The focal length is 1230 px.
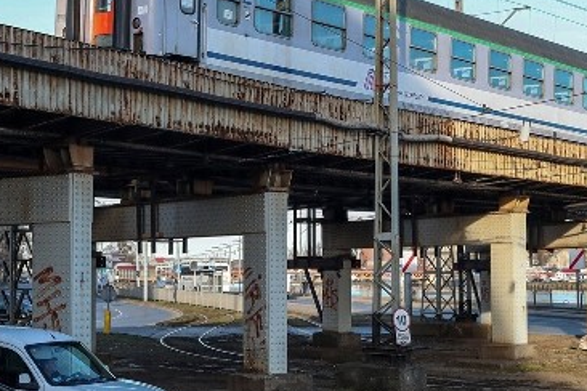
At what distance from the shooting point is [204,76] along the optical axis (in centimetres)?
2235

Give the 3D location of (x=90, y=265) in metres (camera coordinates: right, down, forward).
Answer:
(-3.66, 1.26, 22.41)

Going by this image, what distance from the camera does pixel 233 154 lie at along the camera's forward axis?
26409mm

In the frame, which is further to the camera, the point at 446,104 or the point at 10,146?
the point at 446,104

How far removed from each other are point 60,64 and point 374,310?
8.85 metres

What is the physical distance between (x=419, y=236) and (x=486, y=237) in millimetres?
3049

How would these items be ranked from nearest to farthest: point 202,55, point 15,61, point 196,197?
point 15,61 → point 202,55 → point 196,197

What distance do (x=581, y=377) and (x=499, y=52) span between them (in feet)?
30.1

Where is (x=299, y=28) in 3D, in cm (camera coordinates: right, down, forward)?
(12, -356, 2609)

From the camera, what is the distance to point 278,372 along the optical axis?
26148 millimetres

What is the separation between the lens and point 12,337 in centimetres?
1601

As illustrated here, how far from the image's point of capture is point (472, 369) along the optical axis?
3321 cm

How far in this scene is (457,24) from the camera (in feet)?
104

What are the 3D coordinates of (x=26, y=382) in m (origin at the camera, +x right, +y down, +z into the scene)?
(-3.36, 2.35, 15.68)

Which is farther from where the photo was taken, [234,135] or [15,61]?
[234,135]

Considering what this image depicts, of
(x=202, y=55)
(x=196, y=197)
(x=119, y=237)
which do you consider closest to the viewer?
(x=202, y=55)

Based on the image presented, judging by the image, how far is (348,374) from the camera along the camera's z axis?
83.0 feet

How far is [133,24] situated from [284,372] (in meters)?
8.23

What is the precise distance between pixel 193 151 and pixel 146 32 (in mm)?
3587

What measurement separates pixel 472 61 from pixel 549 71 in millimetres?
4373

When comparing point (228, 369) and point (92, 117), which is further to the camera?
point (228, 369)

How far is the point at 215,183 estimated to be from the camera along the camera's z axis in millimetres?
32348

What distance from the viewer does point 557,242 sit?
4460 centimetres
